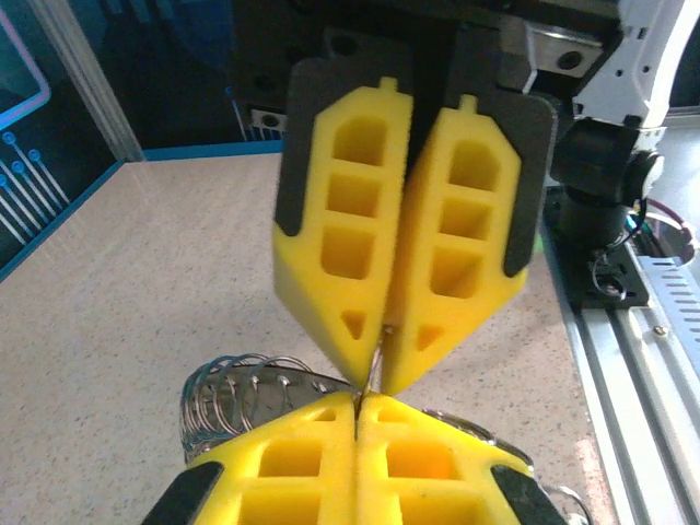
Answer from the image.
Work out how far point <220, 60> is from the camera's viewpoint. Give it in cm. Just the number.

71.4

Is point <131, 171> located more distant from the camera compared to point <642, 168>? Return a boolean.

true

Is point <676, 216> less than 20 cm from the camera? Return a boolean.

false

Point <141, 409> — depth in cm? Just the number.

39.4

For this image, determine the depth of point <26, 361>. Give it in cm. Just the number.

46.1

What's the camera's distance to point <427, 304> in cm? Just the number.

8.7

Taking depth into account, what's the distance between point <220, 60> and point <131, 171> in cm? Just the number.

25.8

